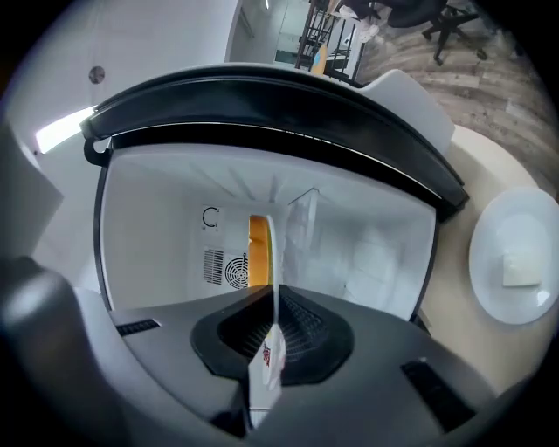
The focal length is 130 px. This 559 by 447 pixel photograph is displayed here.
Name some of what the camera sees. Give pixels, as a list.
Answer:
- yellow-food plate (259,254)

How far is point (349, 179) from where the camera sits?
101 millimetres

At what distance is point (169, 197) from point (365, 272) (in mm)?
396

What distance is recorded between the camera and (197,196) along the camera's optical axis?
264mm

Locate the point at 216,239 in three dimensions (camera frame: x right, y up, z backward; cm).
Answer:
(-14.9, -4.3, -29.0)

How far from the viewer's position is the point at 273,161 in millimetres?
95

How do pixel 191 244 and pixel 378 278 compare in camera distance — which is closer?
pixel 378 278

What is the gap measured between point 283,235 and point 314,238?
8.0cm

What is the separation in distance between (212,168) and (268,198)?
0.13 meters

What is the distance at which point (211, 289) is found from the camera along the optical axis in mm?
291

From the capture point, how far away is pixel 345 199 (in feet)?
0.49

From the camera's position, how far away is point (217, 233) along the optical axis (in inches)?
11.42

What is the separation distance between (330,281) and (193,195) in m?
0.39

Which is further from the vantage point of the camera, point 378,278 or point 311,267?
point 311,267

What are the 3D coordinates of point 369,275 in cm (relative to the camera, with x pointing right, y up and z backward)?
(17.8, -10.8, -22.2)

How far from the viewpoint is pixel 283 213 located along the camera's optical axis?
0.956ft

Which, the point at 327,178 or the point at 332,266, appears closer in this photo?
the point at 327,178
